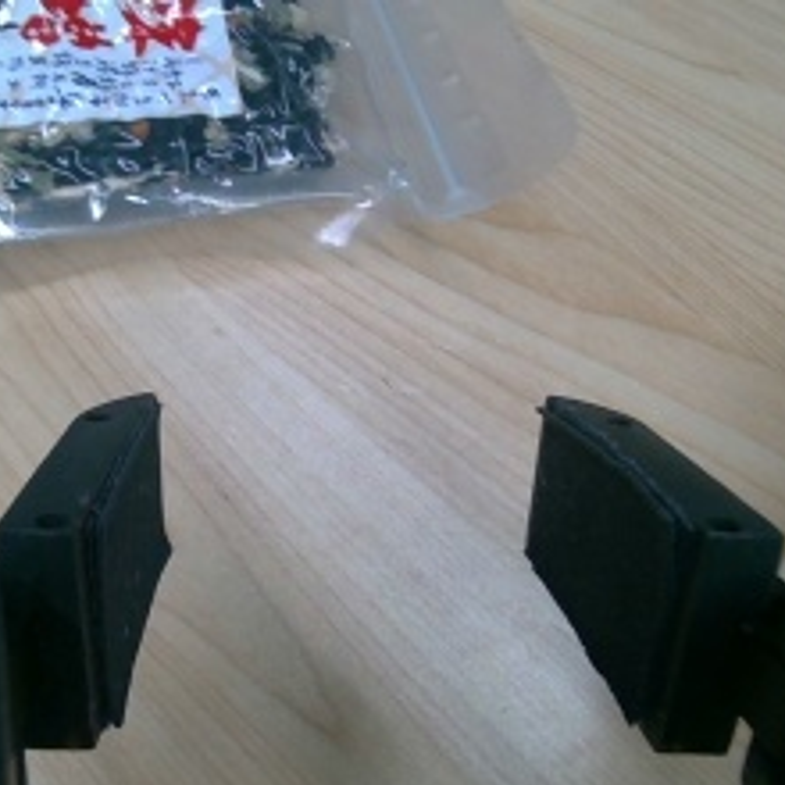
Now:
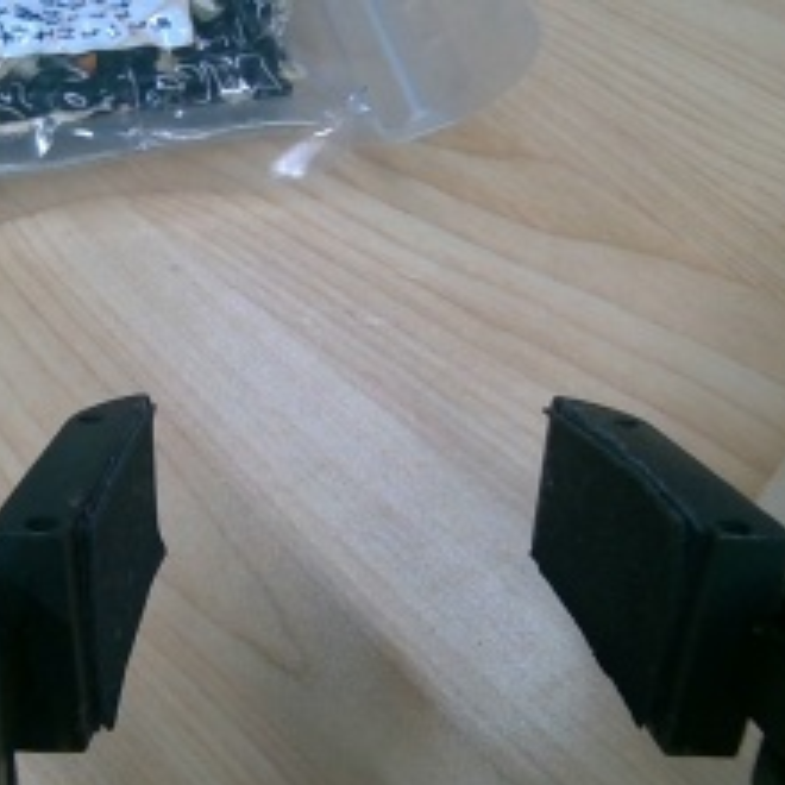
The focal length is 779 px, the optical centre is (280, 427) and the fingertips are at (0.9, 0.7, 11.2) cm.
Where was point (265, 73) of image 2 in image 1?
[309, 144]
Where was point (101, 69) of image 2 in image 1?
[153, 137]
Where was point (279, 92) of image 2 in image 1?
[322, 163]
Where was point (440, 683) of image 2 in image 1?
[466, 747]
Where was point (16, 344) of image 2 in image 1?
[66, 401]
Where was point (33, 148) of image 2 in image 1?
[88, 212]
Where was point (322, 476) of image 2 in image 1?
[357, 541]
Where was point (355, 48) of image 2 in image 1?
[394, 122]
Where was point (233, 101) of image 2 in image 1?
[278, 171]
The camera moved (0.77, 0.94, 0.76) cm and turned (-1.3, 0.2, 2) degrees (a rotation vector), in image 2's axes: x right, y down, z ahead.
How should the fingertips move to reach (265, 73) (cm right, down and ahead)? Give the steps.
Same point in image 1: (309, 144)
Lens distortion: small
Without the rotation = (309, 144) rotated by (1.3, -0.2, -2) degrees = (296, 123)
Disparity in y = 123 - 73 = 50 px
Pixels from centre = 123 - 427 = -304 px
Depth = (focal length × move down - pixels from centre × move ahead) / disparity = (779 × 0.94 - (-304) × 0.76) / 50 = (732.26 - (-231.04)) / 50 = 963.3 / 50 = 19.3 cm
Right of the camera = (x - centre x) × depth / focal length = (265 - 280) × 19.3 / 779 = -0.4 cm
Down from the camera = (y - centre y) × depth / focal length = (73 - 427) × 19.3 / 779 = -8.8 cm
From the fingertips = (right, down, depth) - fingertips = (-0.4, -8.8, 19.3) - (0.9, 0.7, 11.2) = (-1.3, -9.5, 8.1) cm
Is that point where the fingertips would close? no
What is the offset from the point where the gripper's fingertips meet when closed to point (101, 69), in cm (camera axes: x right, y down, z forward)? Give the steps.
Same point in image 1: (153, 137)
Lens distortion: small
Without the rotation = (153, 137) rotated by (1.3, -0.2, -2) degrees = (139, 121)
Disparity in y = 121 - 69 = 52 px
Pixels from centre = 121 - 427 = -306 px
Depth = (focal length × move down - pixels from centre × move ahead) / disparity = (779 × 0.94 - (-306) × 0.76) / 52 = (732.26 - (-232.56)) / 52 = 964.82 / 52 = 18.6 cm
Right of the camera = (x - centre x) × depth / focal length = (101 - 280) × 18.6 / 779 = -4.3 cm
Down from the camera = (y - centre y) × depth / focal length = (69 - 427) × 18.6 / 779 = -8.5 cm
From the fingertips = (right, down, depth) - fingertips = (-4.3, -8.5, 18.6) - (0.9, 0.7, 11.2) = (-5.2, -9.2, 7.4) cm
Is that point where the fingertips would close? no
